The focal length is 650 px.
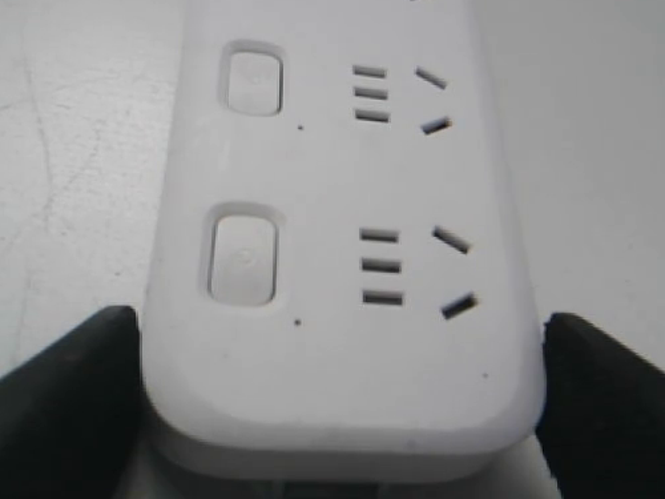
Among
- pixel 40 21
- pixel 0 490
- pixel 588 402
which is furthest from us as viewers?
pixel 40 21

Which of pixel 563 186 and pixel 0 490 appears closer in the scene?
pixel 0 490

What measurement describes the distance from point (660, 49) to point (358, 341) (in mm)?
164

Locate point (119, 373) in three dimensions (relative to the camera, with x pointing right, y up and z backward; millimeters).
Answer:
(-34, -20, -106)

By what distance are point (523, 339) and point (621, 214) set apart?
3.27 inches

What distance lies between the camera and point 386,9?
0.132 meters

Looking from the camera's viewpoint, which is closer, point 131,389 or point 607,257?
point 131,389

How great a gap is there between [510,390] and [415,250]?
0.082 ft

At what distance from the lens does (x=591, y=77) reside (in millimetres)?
190

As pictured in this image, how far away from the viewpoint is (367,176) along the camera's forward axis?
110 mm

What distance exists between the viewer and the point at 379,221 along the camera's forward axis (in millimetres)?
106

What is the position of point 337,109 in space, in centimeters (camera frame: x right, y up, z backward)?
(0.1, 2.5, -11.6)

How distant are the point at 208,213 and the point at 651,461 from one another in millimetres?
70

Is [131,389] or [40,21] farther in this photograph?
[40,21]

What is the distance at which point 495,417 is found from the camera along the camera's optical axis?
9.4cm

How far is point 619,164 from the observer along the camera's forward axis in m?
0.176

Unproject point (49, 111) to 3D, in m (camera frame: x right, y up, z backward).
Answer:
(-0.063, 0.031, -0.145)

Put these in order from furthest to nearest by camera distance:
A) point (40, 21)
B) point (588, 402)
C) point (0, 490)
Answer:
point (40, 21)
point (588, 402)
point (0, 490)

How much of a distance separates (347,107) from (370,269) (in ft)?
0.105

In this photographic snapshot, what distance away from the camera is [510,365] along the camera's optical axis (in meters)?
0.099

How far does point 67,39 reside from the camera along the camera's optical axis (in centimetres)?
15.5

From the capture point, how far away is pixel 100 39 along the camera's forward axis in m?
0.157

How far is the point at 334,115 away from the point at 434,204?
24 mm
